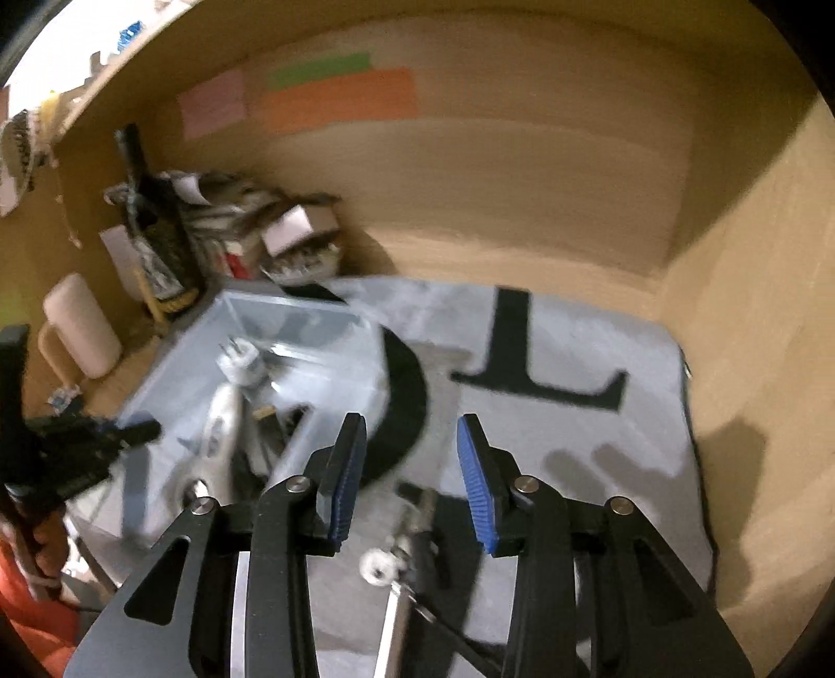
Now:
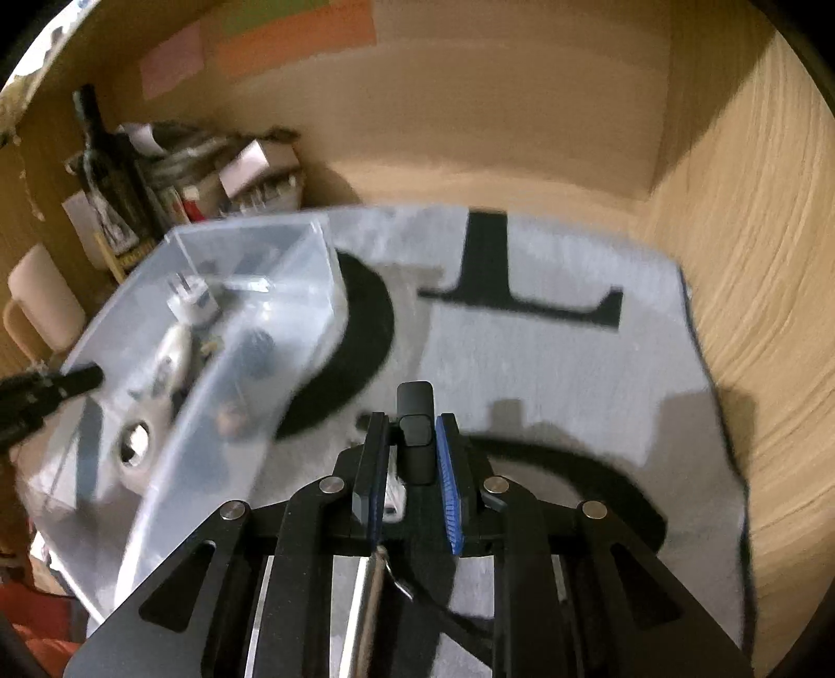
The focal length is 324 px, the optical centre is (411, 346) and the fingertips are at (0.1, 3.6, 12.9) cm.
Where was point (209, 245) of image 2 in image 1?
[258, 311]
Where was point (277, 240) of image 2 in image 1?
[323, 314]
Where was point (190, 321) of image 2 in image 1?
[240, 382]
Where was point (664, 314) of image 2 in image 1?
[662, 395]
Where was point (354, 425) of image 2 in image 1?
[395, 492]
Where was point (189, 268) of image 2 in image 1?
[238, 331]
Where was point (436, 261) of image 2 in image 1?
[465, 344]
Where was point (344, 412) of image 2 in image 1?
[386, 480]
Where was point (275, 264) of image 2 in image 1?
[321, 336]
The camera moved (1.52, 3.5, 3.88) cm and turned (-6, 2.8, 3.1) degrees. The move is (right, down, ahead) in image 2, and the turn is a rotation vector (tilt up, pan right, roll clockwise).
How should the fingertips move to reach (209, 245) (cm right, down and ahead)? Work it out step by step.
Same point in image 1: (258, 311)
Lens distortion: too large to triangulate
Estimated depth: about 22.3 cm
Right of the camera: about -16.9 cm
Down from the camera: about -8.4 cm
From the fingertips = (right, down, depth) - fingertips = (-16.9, -8.4, 22.3) - (0.1, 3.6, 12.9) = (-17.0, -12.0, 9.4) cm
Between the fingers? no
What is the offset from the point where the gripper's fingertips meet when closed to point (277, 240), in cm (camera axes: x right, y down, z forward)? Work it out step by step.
Same point in image 1: (323, 314)
Lens distortion: too large to triangulate
Estimated depth: about 20.8 cm
Right of the camera: about -9.5 cm
Down from the camera: about -7.5 cm
From the fingertips = (right, down, depth) - fingertips = (-9.5, -7.5, 20.8) - (0.1, 3.6, 12.9) = (-9.6, -11.1, 7.9) cm
Between the fingers? no
